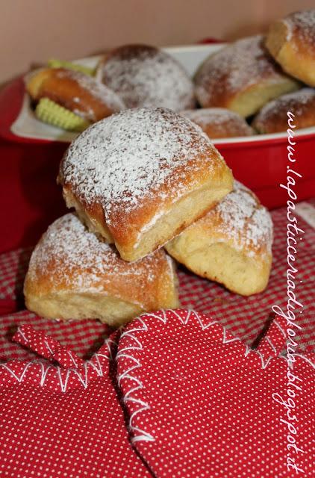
Of the powdered sugar dusted bun located at column 142, row 178 and the yellow ruffled paper liner located at column 60, row 116, which has the smaller depth?
powdered sugar dusted bun

Of the point at column 249, row 356 and the point at column 261, row 162, which has the smaller depth?
point at column 249, row 356

What's the z-distance of the point at column 112, row 163 from the camera? (Unit: meters)
0.413

Estimate the true distance between the powdered sugar dusted bun located at column 142, row 178 and the point at column 112, row 163. (Unit: meters)
0.020

